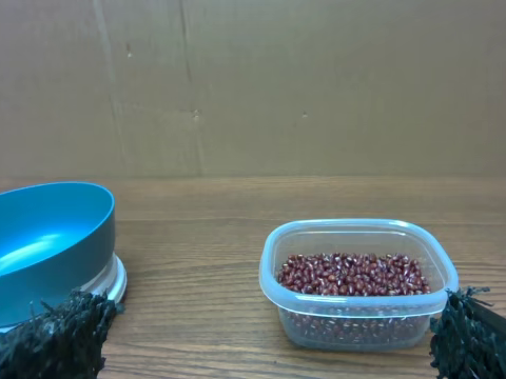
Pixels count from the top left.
Q1. How far ahead, along the approach direction, is the bright blue bowl at (30,238) from the gripper fingers?
A1. around 24.4 cm

Q2. Does the bright blue bowl at (30,238) appear on the left or right relative to the tool tip?
A2. left

